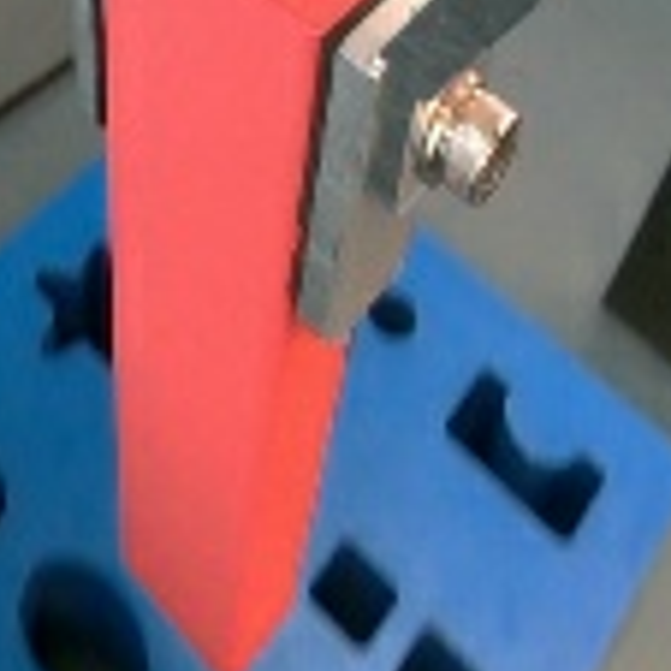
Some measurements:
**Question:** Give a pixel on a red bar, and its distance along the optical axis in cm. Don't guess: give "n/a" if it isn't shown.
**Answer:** (234, 246), 14.3 cm

